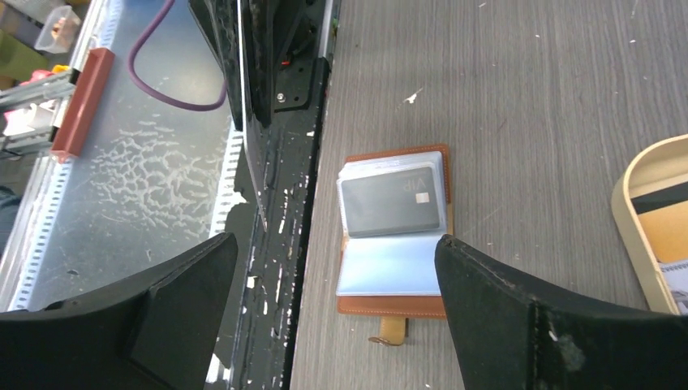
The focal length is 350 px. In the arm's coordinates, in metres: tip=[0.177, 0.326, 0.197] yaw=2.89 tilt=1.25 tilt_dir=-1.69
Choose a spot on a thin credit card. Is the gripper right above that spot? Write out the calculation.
Thin credit card: at (388, 199)
Spot straight below the gripper: (406, 283)
Gap right in the picture ~ -0.012 m
Gap up in the picture ~ 0.075 m
Picture right, in the arm's axes = (cos(yaw), sin(yaw)) = (cos(2.89), sin(2.89)) = (-0.969, 0.249)
Picture up, in the arm's axes = (-sin(yaw), cos(yaw)) = (-0.249, -0.969)
Move = gap right * picture right + gap up * picture up = -0.012 * (-0.969, 0.249) + 0.075 * (-0.249, -0.969) = (-0.007, -0.076) m
New position = tip + move = (0.177, 0.326) + (-0.007, -0.076) = (0.170, 0.250) m
Distance to move = sqrt((-0.007)**2 + (-0.076)**2) = 0.076 m
Lined up (within 0.02 m)? 0.076 >= 0.02, so no
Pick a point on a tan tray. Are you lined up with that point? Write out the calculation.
Tan tray: at (658, 168)
Spot straight below the gripper: (406, 283)
Gap right in the picture ~ 0.185 m
Gap up in the picture ~ 0.070 m
Picture right, in the arm's axes = (cos(yaw), sin(yaw)) = (cos(2.89), sin(2.89)) = (-0.969, 0.249)
Picture up, in the arm's axes = (-sin(yaw), cos(yaw)) = (-0.249, -0.969)
Move = gap right * picture right + gap up * picture up = 0.185 * (-0.969, 0.249) + 0.070 * (-0.249, -0.969) = (-0.197, -0.022) m
New position = tip + move = (0.177, 0.326) + (-0.197, -0.022) = (-0.020, 0.304) m
Distance to move = sqrt((-0.197)**2 + (-0.022)**2) = 0.198 m
Lined up (within 0.02 m)? 0.198 >= 0.02, so no
